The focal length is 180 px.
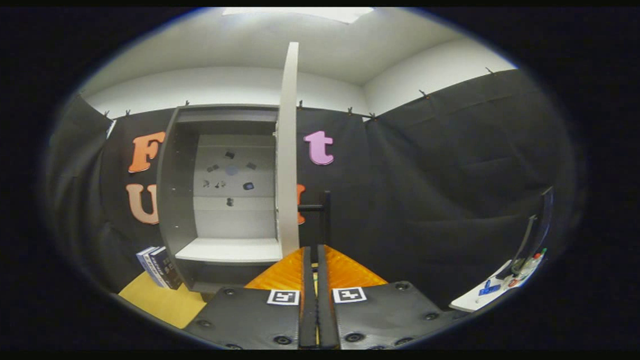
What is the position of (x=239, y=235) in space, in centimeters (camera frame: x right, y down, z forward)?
(-28.5, 22.5, 58.1)

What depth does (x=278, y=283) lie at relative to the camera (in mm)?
81

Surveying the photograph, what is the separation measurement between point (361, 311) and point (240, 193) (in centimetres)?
63.5

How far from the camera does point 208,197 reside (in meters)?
0.564

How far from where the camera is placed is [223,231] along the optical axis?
22.20 inches

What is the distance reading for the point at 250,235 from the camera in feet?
1.948

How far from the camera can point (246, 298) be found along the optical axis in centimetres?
6.0

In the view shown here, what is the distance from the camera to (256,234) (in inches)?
23.71

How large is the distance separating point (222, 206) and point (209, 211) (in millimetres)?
51

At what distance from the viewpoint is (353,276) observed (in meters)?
0.087

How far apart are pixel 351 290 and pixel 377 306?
0.017 metres

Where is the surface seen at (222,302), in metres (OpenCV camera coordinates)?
(-0.041, 0.060, 0.053)

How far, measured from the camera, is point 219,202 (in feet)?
1.897

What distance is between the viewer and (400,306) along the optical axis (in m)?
0.052

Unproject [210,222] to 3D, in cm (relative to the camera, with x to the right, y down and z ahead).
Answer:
(-38.5, 17.1, 55.2)
